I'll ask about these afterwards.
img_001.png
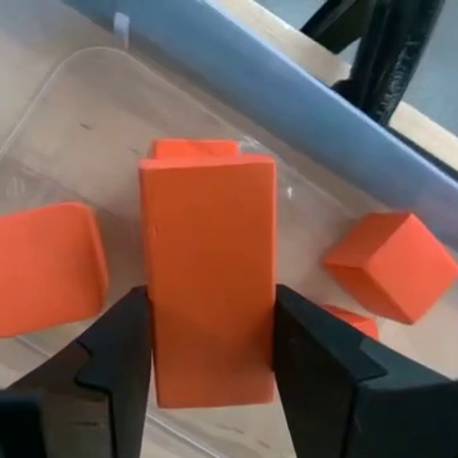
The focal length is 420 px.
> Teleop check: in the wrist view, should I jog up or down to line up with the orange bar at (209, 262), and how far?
1.7 centimeters up
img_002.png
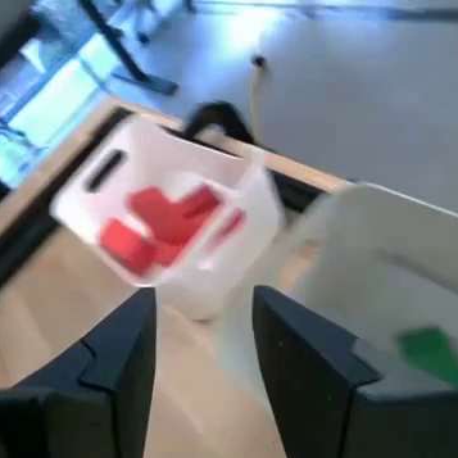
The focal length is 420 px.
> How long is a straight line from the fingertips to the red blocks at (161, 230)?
Roughly 27.2 centimeters
